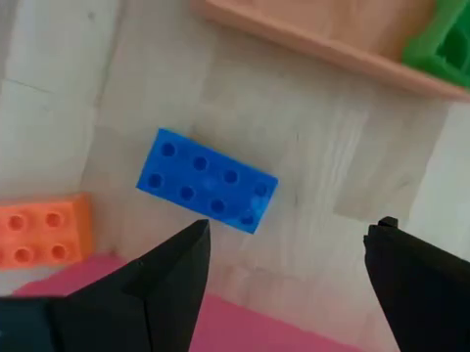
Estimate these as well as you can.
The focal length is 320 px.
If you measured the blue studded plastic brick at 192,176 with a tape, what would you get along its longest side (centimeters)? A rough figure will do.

approximately 6 centimeters

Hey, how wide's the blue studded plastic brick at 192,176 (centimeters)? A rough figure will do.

approximately 3 centimeters

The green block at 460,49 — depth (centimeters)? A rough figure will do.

approximately 15 centimeters

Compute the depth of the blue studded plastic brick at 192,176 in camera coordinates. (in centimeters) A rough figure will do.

approximately 15 centimeters

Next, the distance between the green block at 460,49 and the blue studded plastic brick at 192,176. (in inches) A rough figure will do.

approximately 6 inches

